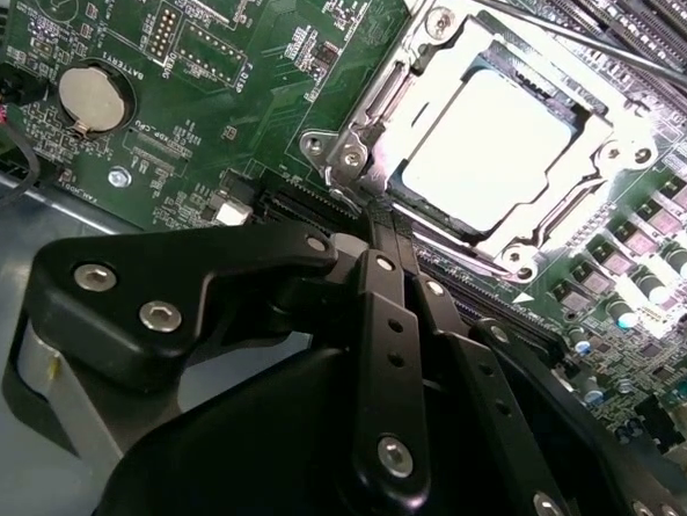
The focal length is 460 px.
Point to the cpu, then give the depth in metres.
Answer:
(487, 144), 0.143 metres

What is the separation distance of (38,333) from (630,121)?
0.544ft

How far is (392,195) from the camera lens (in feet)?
0.516

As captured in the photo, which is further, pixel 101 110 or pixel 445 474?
pixel 101 110

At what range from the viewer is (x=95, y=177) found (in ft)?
0.532

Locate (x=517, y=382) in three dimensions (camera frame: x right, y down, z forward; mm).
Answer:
(40, 29, 105)

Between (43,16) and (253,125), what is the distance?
6.7 centimetres

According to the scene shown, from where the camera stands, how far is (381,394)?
7.2cm

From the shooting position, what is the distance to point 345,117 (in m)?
0.148

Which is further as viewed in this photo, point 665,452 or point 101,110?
point 665,452

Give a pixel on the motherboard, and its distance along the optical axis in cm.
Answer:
[243, 92], 14.5 cm

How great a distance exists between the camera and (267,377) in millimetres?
77

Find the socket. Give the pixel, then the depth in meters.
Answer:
(371, 115), 0.142 meters

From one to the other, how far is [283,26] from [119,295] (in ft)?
0.323

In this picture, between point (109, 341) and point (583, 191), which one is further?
point (583, 191)

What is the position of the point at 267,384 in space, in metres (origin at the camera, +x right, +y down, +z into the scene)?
(-0.012, 0.021, 0.075)

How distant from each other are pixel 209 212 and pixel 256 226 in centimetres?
6.7

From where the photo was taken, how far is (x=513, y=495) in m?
0.064

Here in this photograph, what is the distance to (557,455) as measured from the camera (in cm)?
9.2

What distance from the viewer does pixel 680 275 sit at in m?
0.167
